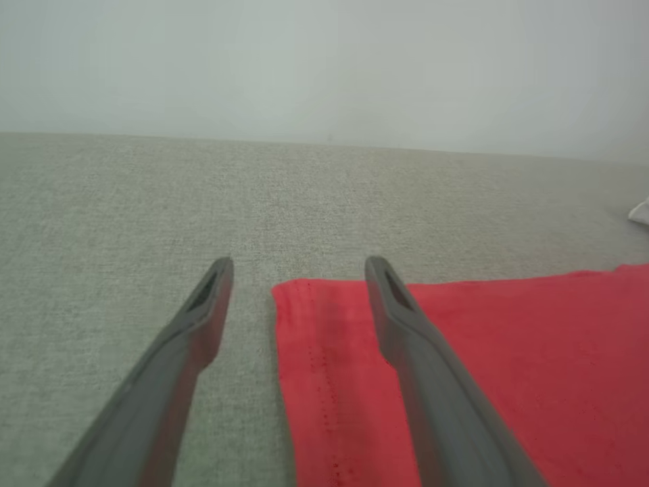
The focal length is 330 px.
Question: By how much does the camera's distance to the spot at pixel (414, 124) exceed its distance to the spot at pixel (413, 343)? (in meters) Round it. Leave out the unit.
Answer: 0.38

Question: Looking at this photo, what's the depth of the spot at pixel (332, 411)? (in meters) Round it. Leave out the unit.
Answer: 0.11

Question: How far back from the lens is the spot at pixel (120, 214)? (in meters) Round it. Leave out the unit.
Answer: 0.18

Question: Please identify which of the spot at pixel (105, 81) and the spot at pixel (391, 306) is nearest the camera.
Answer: spot at pixel (391, 306)

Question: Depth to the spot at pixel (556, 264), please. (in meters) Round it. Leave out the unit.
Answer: 0.22

